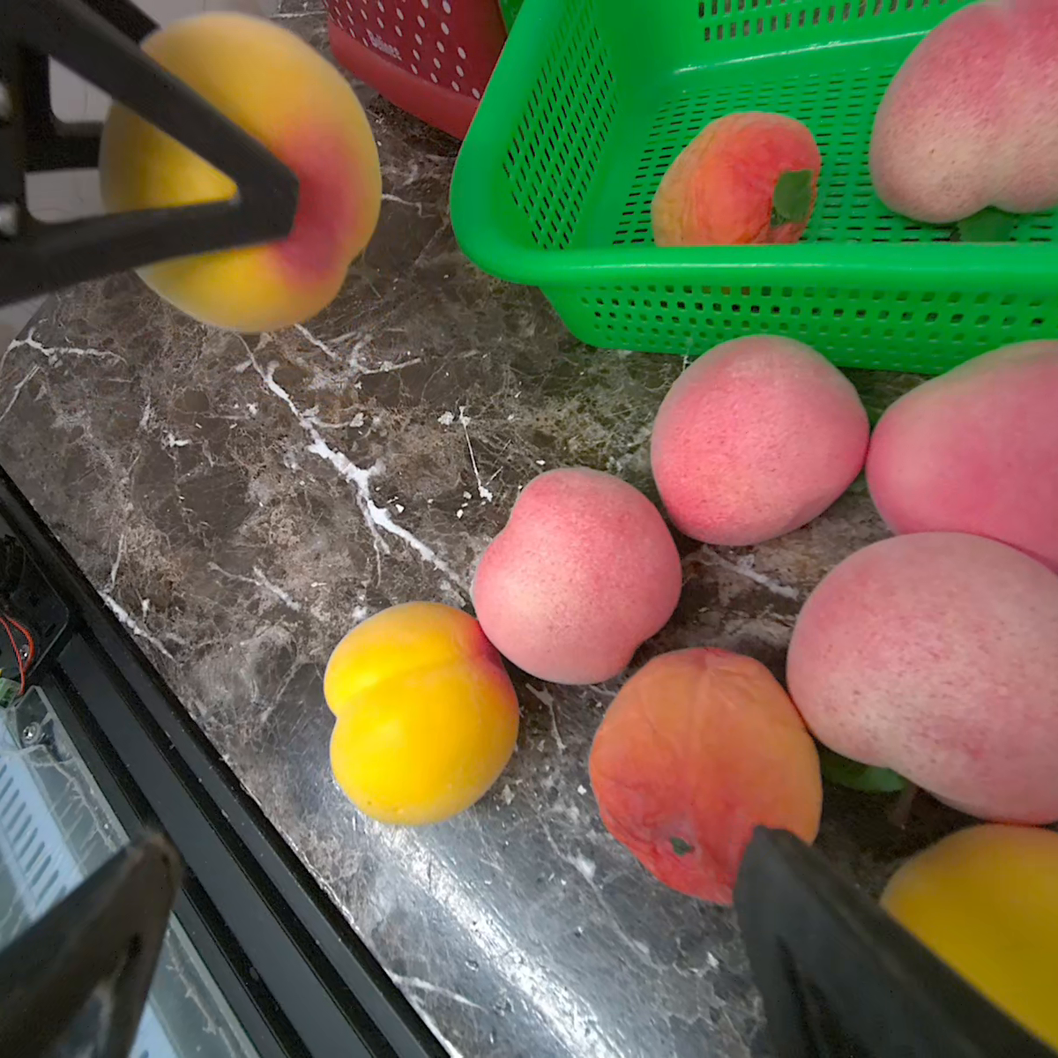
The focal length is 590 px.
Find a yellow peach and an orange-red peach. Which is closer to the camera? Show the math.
Yellow peach: pixel (259, 91), depth ≈ 15.3 cm
Orange-red peach: pixel (704, 771), depth ≈ 17.7 cm
Comparison: 15.3 < 17.7
Closer to the camera: yellow peach
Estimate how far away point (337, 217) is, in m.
0.17
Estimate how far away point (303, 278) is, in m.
0.17
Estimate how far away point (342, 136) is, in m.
0.16
